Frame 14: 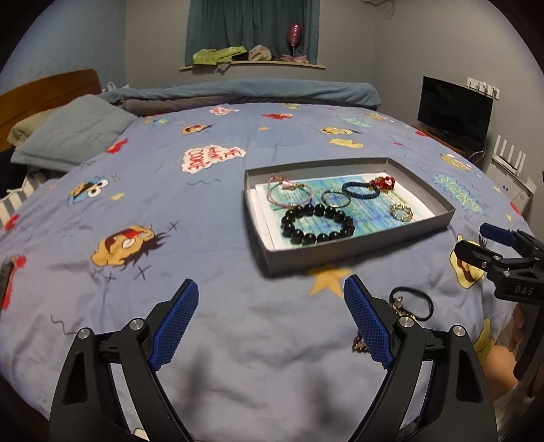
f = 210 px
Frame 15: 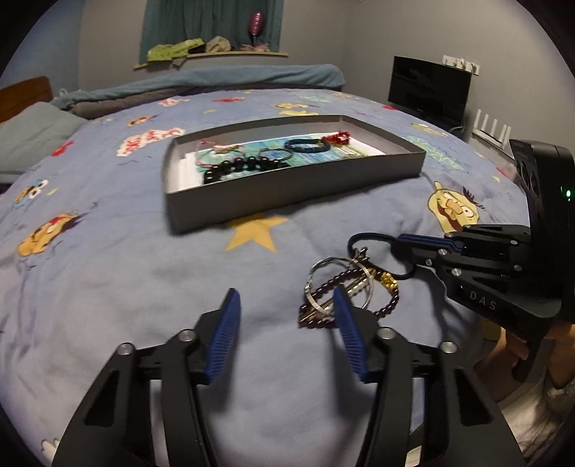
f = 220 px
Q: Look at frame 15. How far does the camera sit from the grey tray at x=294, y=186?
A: About 177 mm.
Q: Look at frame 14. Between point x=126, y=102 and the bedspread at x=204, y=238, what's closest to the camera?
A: The nearer one is the bedspread at x=204, y=238.
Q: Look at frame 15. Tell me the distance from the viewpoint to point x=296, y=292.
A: Its depth is about 141 mm.
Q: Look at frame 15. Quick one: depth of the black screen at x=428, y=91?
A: It's 1084 mm away.
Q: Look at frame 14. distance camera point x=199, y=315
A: Close to 167 mm.
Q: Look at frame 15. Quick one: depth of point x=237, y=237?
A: It's about 160 mm away.
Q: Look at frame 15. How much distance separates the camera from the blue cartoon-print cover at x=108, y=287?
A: 113 mm from the camera.
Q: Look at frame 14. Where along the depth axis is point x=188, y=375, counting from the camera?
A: It's 129 mm away.
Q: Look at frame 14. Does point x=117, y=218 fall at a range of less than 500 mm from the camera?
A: Yes
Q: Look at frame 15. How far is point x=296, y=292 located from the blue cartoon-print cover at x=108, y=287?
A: approx 132 mm
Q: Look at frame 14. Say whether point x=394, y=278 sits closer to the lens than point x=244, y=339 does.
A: No
